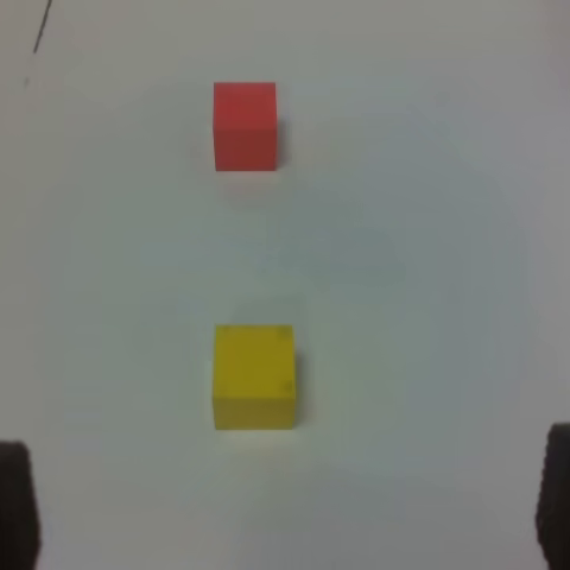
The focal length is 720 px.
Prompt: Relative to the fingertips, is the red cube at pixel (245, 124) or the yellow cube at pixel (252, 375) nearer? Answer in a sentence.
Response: The yellow cube is closer.

